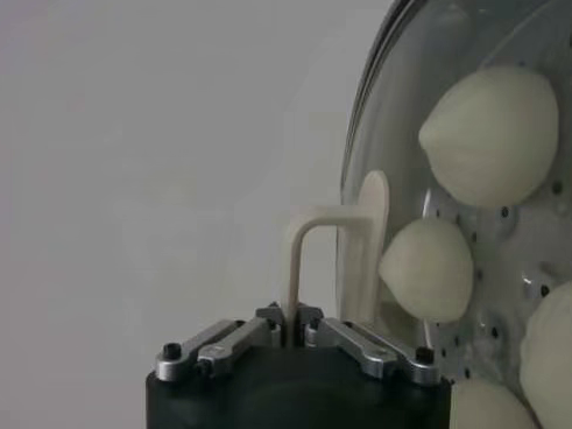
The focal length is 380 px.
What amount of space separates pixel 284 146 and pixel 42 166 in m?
0.32

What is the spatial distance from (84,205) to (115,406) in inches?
12.33

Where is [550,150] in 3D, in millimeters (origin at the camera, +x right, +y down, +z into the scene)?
(137, -33, 202)

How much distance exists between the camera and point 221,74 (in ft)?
1.61

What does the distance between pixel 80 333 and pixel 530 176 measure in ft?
1.87

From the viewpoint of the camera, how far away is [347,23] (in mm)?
499

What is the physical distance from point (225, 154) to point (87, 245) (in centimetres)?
22.4

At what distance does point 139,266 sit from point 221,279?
118 millimetres

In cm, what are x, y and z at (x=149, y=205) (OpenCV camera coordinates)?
(-18.5, -1.2, 51.2)

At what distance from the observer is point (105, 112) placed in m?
0.48

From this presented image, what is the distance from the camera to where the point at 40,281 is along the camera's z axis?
1.674 ft

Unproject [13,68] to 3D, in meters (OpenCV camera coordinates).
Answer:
(-0.335, -0.179, 0.456)

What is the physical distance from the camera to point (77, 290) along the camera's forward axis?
521 millimetres

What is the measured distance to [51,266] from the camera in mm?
508

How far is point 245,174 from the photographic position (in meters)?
0.53

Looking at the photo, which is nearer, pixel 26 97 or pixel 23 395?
pixel 26 97

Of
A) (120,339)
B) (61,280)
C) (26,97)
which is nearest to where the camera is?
(26,97)

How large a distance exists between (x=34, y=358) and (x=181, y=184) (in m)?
0.33

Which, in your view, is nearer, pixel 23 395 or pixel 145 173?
pixel 145 173

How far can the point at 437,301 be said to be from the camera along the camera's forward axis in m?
0.27

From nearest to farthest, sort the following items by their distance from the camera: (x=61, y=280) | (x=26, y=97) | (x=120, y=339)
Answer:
(x=26, y=97) < (x=61, y=280) < (x=120, y=339)

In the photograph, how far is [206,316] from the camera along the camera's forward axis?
22.20 inches
